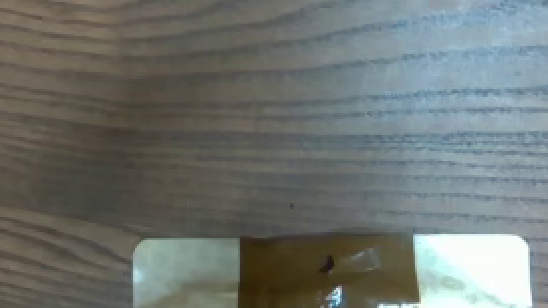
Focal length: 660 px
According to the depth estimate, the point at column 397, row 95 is 25.8 cm from the camera.
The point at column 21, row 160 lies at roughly 26.9 cm from the camera.
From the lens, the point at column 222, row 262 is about 26.6 cm away.
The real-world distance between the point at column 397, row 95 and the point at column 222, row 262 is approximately 9.6 cm.
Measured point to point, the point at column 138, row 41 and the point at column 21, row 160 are 7.0 cm apart.
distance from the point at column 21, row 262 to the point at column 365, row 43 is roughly 16.9 cm
